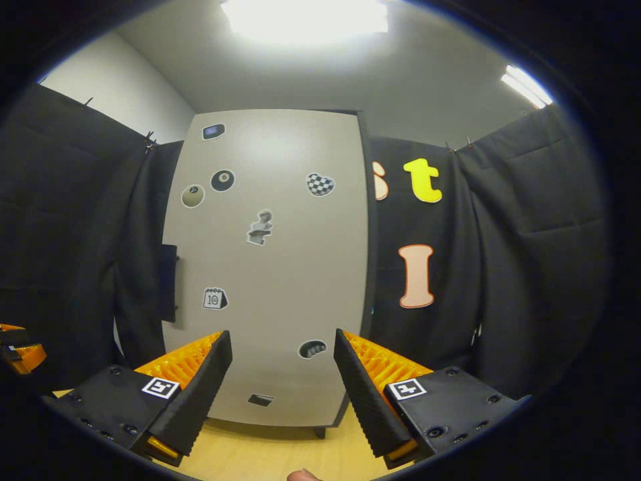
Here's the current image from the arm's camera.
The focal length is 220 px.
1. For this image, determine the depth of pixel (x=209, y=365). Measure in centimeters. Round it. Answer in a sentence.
Pixel (x=209, y=365) appears at a camera distance of 8 cm.
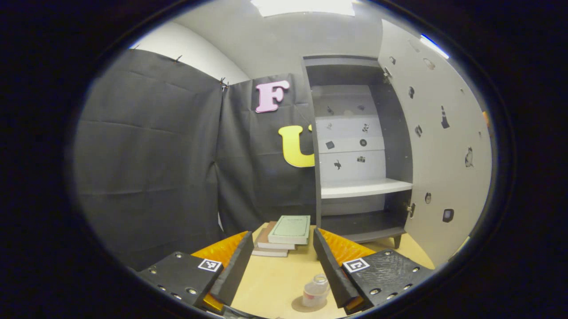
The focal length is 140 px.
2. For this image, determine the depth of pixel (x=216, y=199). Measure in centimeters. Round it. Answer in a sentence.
Pixel (x=216, y=199) appears at a camera distance of 100 cm.
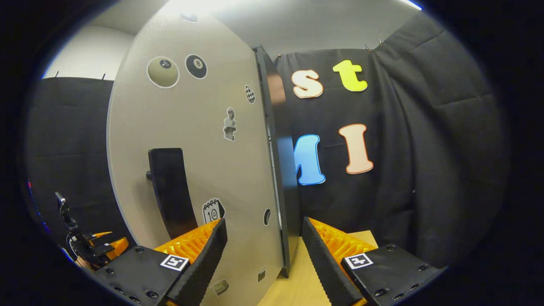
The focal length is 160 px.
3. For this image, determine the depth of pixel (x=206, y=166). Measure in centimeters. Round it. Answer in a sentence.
Pixel (x=206, y=166) appears at a camera distance of 21 cm.
